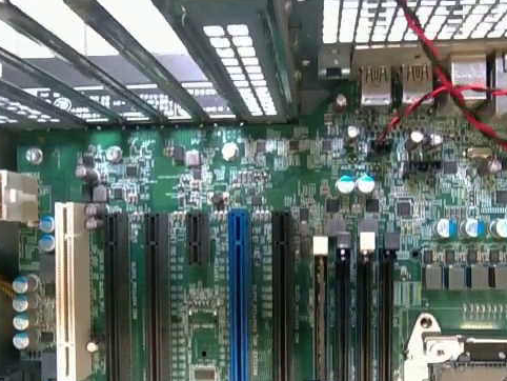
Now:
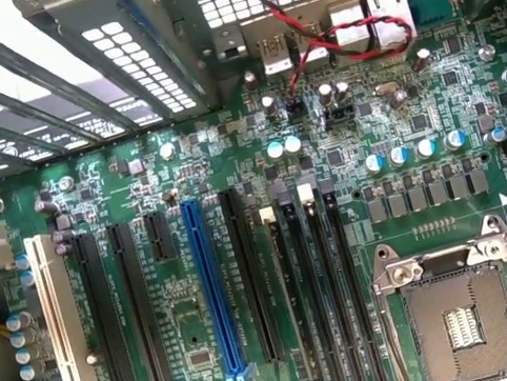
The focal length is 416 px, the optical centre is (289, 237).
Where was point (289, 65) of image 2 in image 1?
[388, 102]
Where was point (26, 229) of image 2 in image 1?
[59, 189]
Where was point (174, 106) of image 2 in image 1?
[254, 110]
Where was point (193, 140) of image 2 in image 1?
[260, 147]
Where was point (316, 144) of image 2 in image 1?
[388, 189]
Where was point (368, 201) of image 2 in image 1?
[425, 264]
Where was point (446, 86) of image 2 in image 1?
out of view
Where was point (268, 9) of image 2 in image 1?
[391, 41]
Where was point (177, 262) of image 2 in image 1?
[208, 270]
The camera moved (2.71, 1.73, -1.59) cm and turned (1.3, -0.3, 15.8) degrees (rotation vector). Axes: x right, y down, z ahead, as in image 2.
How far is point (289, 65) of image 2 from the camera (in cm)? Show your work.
Match in image 1: (388, 102)
Lens distortion: small
Without the rotation = (388, 102) rotated by (-1.3, 0.3, -15.8) degrees = (351, 90)
Disparity in x = 351 - 289 = 62 px
Pixels from centre = 351 - 289 = 62 px
Depth = (focal length × move right - pixels from centre × move ahead) / disparity = (416 × 2.71 - 62 × (-1.59)) / 62 = (1127.36 - (-98.58)) / 62 = 1225.94 / 62 = 19.8 cm
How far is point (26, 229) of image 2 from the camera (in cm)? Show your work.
Match in image 1: (59, 189)
Lens distortion: small
Without the rotation = (59, 189) rotated by (-1.3, 0.3, -15.8) degrees = (59, 262)
Disparity in x = 59 - 26 = 33 px
Pixels from centre = 59 - 289 = -230 px
Depth = (focal length × move right - pixels from centre × move ahead) / disparity = (416 × 2.71 - (-230) × (-1.59)) / 33 = (1127.36 - 365.7) / 33 = 761.66 / 33 = 23.1 cm
